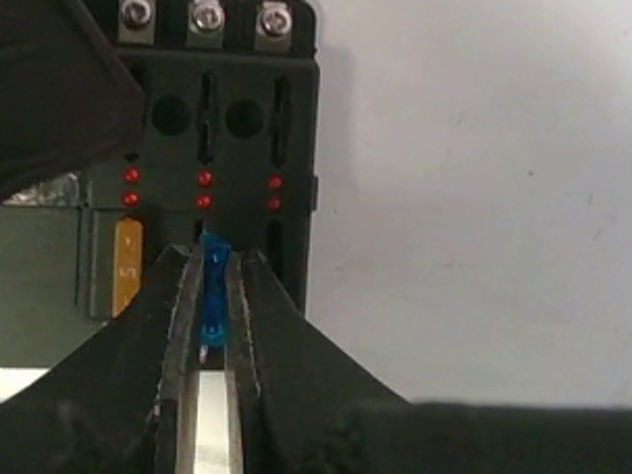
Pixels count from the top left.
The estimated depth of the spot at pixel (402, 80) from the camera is 190 mm.
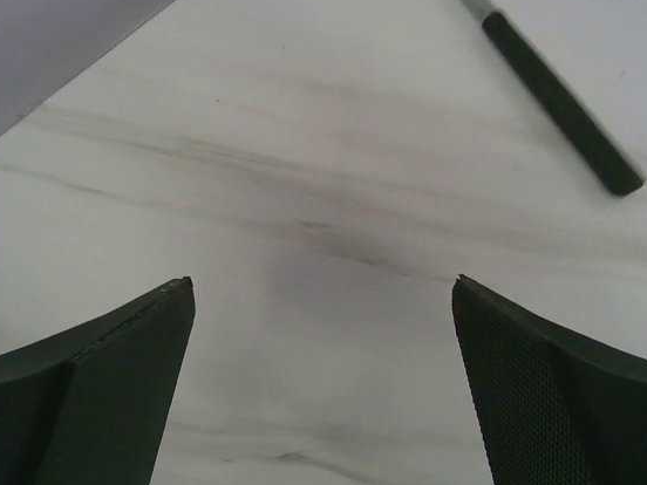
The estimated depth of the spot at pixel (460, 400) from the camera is 214 mm.
